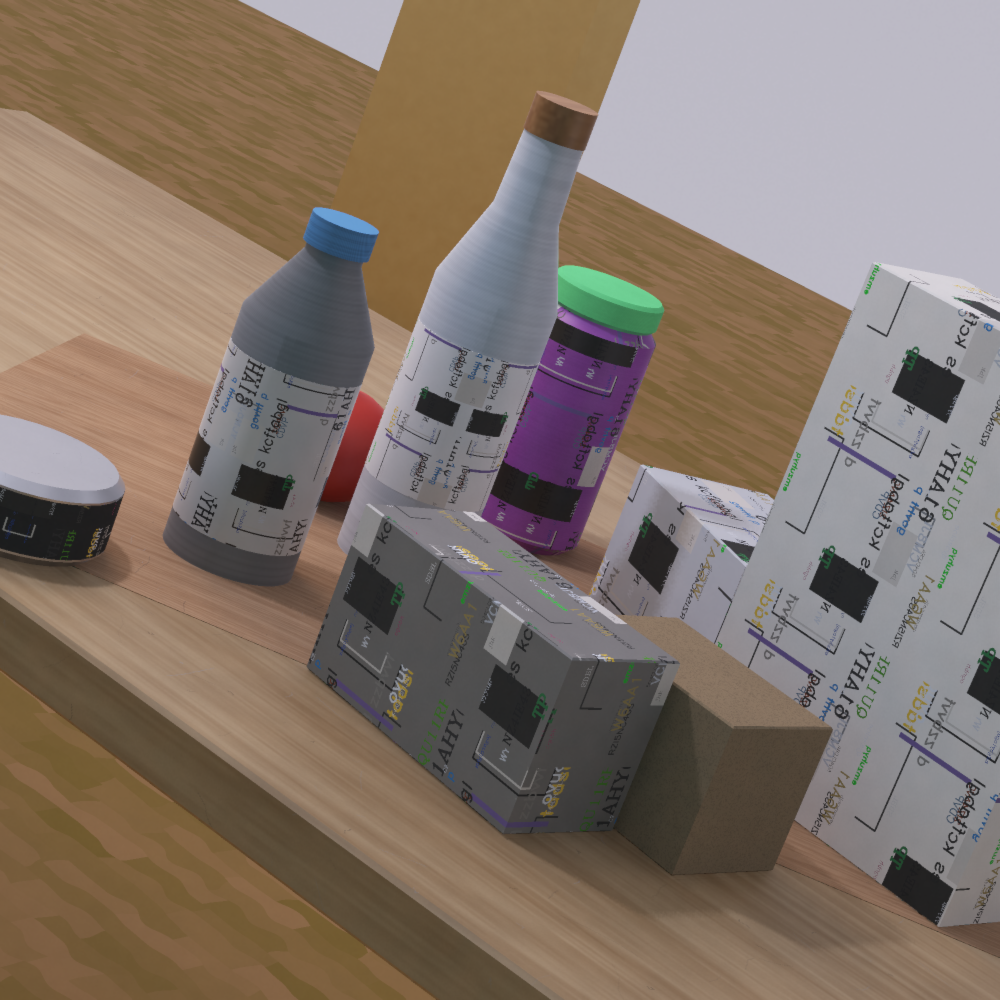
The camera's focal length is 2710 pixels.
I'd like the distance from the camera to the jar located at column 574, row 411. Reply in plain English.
That's 1.35 meters.

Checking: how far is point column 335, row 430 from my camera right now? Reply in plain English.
About 1.18 meters from the camera.

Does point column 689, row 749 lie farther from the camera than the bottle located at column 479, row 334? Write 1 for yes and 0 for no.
0

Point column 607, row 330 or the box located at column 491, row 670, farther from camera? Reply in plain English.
Point column 607, row 330 is deeper.

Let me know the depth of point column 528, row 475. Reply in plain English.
Maybe 1.36 meters.

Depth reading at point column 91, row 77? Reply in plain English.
5.55 meters or so.

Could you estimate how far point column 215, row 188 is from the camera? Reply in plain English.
I'd say 4.98 meters.

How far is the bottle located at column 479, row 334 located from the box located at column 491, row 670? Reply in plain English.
Around 0.24 meters.

